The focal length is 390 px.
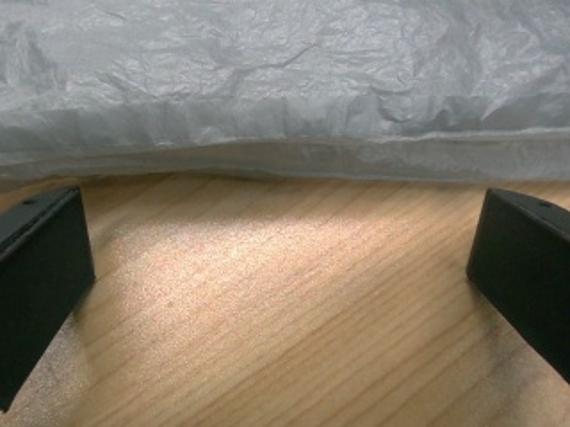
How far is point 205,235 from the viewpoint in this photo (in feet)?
0.317

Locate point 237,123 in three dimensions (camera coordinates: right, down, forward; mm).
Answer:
(-10, -19, 82)

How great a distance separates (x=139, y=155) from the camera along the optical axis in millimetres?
81

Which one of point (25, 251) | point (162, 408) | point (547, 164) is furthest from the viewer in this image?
point (547, 164)

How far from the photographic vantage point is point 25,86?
7.8 centimetres

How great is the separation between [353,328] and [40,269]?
0.067m

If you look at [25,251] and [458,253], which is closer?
[25,251]

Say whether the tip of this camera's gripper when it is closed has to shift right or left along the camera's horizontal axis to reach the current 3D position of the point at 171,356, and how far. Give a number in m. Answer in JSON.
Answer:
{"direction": "left", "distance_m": 0.028}

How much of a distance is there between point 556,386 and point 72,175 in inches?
4.70

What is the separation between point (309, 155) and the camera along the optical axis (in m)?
0.094

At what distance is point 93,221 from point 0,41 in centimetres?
4.6

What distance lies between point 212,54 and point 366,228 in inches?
2.24

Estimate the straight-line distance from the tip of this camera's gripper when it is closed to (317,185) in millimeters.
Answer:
17

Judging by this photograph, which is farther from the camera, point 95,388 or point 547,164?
point 547,164

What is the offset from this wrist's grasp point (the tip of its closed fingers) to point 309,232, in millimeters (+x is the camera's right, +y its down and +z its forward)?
(4, -2, -13)

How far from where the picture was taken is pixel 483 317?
95mm

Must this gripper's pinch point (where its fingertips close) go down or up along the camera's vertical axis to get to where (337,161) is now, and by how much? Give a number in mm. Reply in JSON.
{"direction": "up", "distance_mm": 19}

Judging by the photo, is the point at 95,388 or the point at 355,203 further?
the point at 355,203

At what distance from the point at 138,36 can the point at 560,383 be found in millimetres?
125

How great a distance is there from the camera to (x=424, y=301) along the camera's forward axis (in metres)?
0.096

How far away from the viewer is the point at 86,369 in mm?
82

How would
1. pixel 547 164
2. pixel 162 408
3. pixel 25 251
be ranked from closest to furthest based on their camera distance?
pixel 25 251 < pixel 162 408 < pixel 547 164

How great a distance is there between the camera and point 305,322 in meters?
0.091

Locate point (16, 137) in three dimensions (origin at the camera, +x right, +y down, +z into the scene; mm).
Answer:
(-54, -15, 74)

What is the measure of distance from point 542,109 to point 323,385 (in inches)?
3.30

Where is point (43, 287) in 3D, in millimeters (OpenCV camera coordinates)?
(-43, 13, 65)

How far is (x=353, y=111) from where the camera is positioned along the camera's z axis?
0.087 meters
